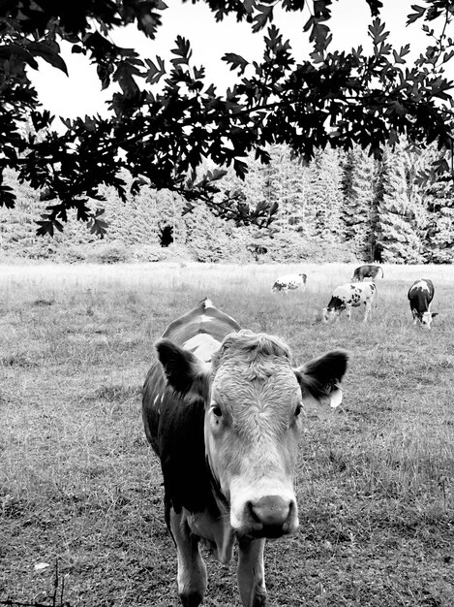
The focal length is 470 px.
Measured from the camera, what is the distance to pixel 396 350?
31.3ft

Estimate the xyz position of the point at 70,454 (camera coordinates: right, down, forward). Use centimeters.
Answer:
(-165, 159, 495)

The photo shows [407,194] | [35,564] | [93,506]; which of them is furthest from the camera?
[407,194]

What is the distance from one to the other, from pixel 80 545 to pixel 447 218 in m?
43.3

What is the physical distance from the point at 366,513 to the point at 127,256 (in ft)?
135

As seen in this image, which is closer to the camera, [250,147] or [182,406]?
[250,147]

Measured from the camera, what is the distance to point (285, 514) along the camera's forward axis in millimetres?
1792

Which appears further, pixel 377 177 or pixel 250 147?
pixel 377 177

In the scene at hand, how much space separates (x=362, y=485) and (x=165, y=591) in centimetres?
204

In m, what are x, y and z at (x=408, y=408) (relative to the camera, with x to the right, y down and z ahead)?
(2.50, 1.45, 6.50)

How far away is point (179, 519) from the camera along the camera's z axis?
2979 millimetres

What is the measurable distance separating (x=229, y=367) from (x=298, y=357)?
6.70 metres

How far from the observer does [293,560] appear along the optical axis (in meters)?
3.47

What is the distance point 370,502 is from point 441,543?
0.63 metres

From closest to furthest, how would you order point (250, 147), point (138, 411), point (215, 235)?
1. point (250, 147)
2. point (138, 411)
3. point (215, 235)

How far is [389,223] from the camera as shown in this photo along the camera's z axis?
43.7 m

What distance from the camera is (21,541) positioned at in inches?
142

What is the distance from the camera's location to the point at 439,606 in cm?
301

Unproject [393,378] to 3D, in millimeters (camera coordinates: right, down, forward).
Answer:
(2771, 1249, 7816)

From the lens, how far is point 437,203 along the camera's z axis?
1592 inches

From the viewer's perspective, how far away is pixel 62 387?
23.5 ft

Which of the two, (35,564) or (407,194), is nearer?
(35,564)

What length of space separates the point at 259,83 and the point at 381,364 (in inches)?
290
